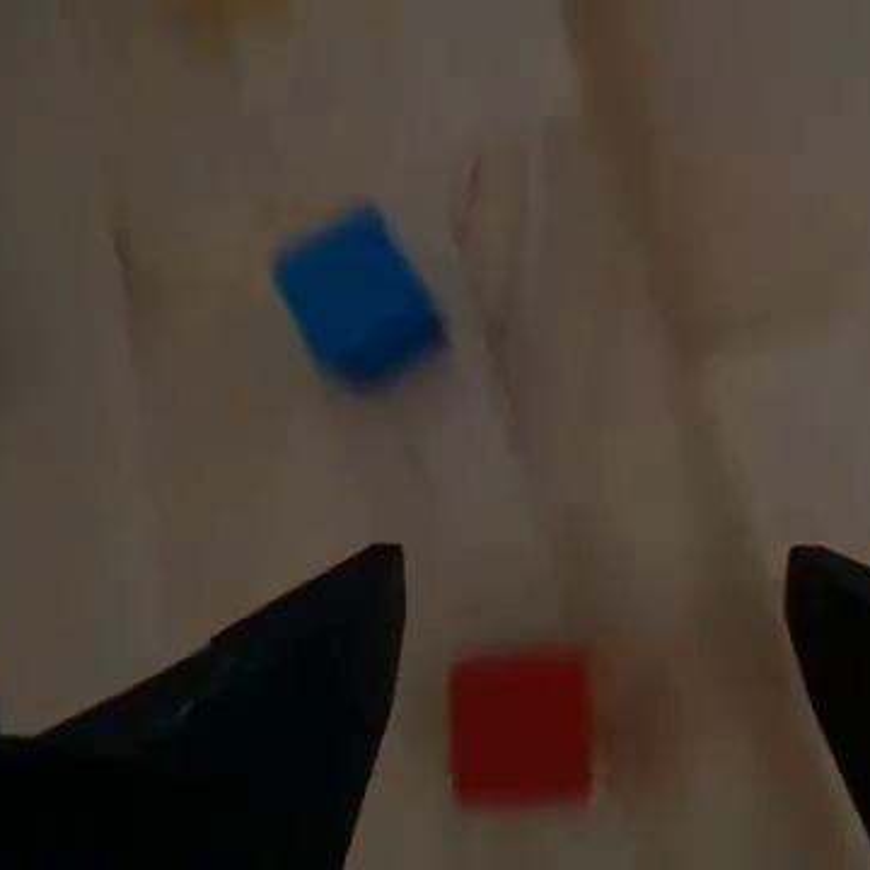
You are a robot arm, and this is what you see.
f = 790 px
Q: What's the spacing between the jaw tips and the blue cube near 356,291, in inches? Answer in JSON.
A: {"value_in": 4.1}
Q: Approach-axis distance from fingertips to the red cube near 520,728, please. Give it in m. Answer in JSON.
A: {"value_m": 0.039}
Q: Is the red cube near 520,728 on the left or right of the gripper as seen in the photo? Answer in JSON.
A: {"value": "left"}
